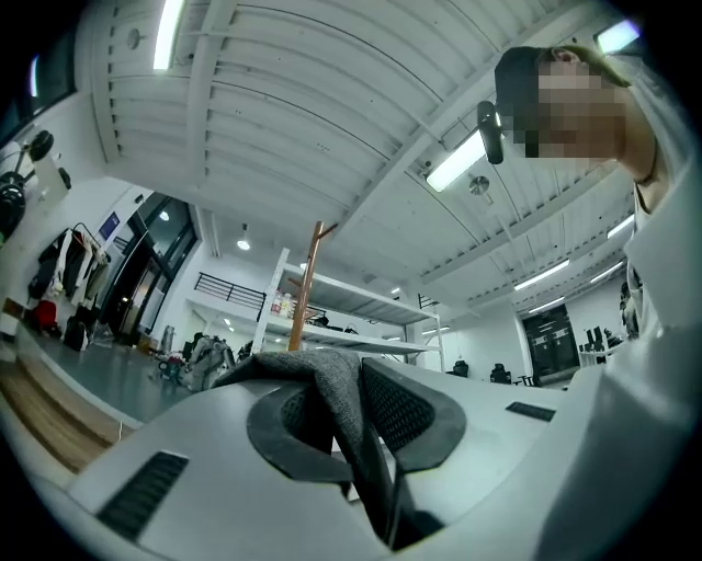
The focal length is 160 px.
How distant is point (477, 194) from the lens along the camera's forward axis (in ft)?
3.949

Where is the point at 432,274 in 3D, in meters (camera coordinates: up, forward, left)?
(0.110, 3.026, -1.581)

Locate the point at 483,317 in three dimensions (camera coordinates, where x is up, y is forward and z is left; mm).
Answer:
(-1193, 4429, -4227)

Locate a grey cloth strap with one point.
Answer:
[332, 400]

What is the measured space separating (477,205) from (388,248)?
1.404 meters

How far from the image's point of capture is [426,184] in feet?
5.221

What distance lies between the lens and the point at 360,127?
1161mm

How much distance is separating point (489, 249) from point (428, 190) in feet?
4.839

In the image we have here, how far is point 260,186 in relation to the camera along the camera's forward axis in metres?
1.705

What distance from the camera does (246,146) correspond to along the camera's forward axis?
125.5 cm

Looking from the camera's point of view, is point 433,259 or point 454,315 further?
point 454,315

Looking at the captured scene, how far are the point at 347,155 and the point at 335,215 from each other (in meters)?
0.791

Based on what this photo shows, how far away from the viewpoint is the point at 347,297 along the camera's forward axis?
5.443ft

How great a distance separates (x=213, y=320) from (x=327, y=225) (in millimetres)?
7078

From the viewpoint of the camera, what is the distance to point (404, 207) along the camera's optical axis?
6.229 feet

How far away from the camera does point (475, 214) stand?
1.817 m

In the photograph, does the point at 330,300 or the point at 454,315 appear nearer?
the point at 330,300

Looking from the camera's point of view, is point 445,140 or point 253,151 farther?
point 253,151
